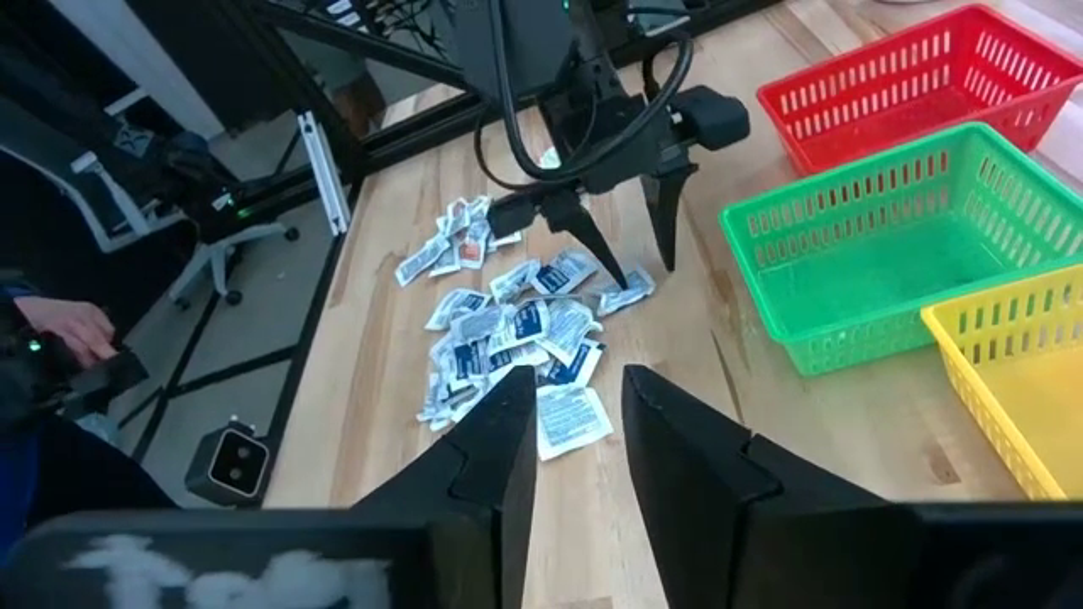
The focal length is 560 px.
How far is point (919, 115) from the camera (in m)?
0.402
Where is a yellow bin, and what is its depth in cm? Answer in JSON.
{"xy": [1006, 330], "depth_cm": 26.3}
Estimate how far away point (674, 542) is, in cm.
8.7
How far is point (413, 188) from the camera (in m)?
0.650
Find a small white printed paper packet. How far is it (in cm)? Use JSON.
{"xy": [572, 420], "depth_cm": 35.8}
